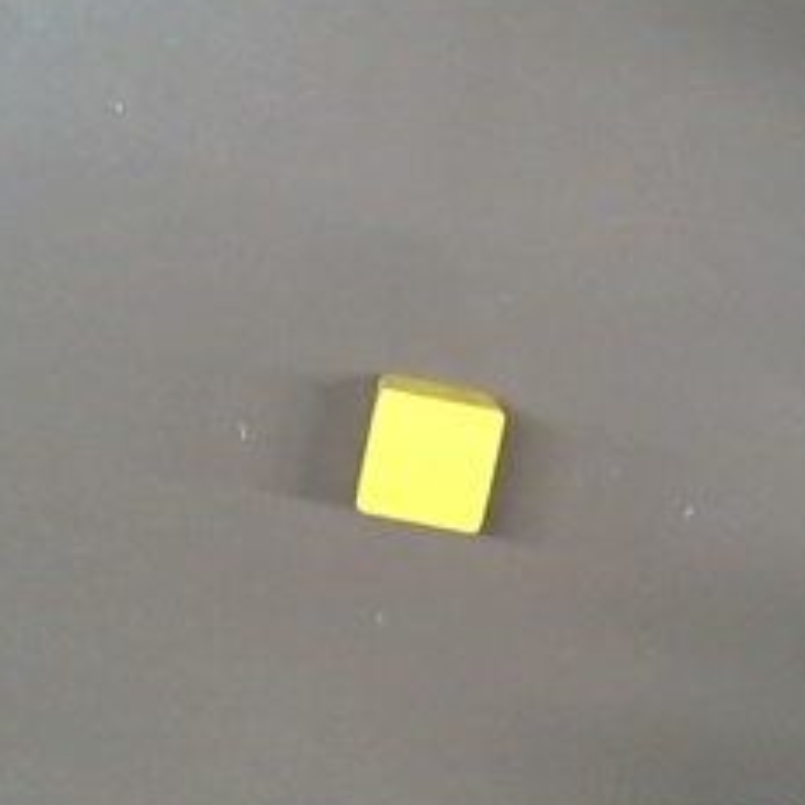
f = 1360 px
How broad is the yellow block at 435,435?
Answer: Close to 4.9 cm.
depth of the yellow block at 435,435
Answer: I'd estimate 52.3 cm.
